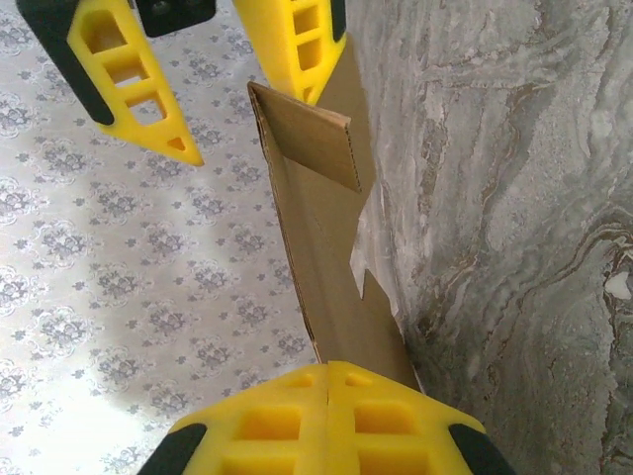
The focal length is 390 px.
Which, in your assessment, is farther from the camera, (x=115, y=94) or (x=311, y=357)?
(x=311, y=357)

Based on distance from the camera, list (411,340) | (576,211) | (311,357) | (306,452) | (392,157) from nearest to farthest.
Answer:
(306,452) → (576,211) → (411,340) → (392,157) → (311,357)

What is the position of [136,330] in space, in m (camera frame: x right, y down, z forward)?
(-0.263, 0.131, 0.550)

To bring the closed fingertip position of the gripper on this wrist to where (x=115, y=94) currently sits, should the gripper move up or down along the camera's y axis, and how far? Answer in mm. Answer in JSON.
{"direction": "up", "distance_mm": 79}

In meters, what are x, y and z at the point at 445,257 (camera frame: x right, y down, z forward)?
(0.151, 0.024, 0.473)

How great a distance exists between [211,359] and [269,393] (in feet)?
1.839

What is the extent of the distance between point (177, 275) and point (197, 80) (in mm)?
320

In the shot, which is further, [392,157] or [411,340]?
[392,157]

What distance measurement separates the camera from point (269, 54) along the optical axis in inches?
5.95

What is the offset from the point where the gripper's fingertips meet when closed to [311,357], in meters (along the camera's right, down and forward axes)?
(-0.019, 0.170, 0.572)

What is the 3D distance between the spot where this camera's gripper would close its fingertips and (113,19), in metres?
0.115

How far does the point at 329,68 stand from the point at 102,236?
1.659ft

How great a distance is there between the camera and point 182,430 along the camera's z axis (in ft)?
0.204

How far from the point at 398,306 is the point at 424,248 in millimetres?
100

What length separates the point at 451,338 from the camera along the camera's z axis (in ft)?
1.527

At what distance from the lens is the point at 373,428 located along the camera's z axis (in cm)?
7.2

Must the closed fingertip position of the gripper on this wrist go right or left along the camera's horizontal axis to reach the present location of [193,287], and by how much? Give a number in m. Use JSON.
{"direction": "left", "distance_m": 0.197}

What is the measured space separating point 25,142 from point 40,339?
263 mm

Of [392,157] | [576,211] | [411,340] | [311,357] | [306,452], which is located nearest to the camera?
[306,452]

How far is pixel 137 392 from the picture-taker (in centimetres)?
54.0

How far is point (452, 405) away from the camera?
464mm

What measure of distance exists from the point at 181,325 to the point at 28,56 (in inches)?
16.98

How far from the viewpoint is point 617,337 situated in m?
0.308

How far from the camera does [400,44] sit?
0.546 metres

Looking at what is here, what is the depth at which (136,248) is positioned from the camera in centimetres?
56.3

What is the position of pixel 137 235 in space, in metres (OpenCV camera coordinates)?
(-0.269, -0.005, 0.566)
